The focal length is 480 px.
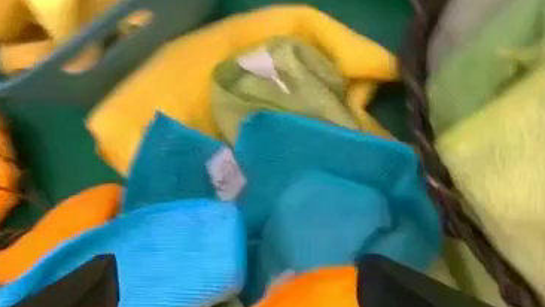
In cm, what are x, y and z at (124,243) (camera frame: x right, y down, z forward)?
(-8.1, 4.9, 25.3)

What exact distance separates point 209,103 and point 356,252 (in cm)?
13.8

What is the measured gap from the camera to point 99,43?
0.926 feet

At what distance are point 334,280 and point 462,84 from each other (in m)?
0.106

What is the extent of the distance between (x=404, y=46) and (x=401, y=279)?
0.542ft

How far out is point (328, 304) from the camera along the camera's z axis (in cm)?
23.2

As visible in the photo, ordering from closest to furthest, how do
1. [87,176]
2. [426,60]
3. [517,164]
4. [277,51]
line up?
[517,164] < [426,60] < [277,51] < [87,176]

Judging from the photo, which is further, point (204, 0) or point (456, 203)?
point (204, 0)

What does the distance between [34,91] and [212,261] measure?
0.468 ft

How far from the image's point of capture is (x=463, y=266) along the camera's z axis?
27.3 centimetres

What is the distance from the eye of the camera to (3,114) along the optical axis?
14.81 inches

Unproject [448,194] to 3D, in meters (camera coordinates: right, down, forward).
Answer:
(0.075, 0.018, 0.221)

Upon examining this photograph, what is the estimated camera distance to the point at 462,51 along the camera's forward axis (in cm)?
23.7

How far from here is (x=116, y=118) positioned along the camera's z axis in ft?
1.011

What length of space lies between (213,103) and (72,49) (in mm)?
100

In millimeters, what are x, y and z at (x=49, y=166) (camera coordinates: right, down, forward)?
(-178, 9, 366)

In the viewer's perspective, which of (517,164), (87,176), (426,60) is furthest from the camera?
(87,176)

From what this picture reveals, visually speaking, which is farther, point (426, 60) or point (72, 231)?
point (72, 231)

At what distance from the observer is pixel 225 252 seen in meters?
0.252

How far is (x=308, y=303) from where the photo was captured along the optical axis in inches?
9.10

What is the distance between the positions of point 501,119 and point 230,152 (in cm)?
16.4

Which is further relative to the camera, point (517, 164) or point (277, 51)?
point (277, 51)

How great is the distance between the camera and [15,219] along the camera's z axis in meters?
0.361
